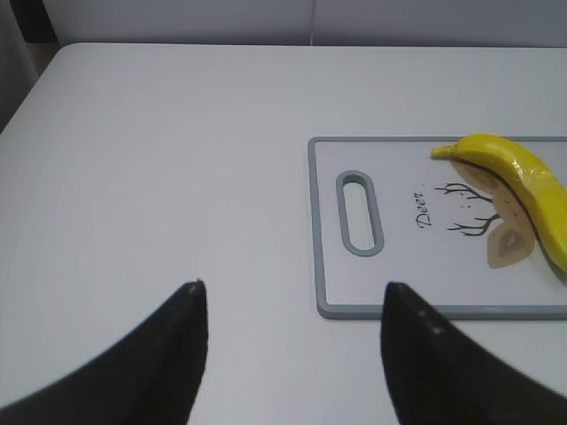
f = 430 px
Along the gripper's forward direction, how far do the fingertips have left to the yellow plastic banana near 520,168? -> 0.325 m
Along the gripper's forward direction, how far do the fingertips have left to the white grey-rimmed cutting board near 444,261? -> 0.260 m
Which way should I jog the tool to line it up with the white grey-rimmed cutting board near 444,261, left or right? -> right
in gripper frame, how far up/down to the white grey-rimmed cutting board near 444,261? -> 0.124 m down
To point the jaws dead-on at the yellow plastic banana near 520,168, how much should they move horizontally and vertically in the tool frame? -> 0.233 m to the right / 0.053 m down
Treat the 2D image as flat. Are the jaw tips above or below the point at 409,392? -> above
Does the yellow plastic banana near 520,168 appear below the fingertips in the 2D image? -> no
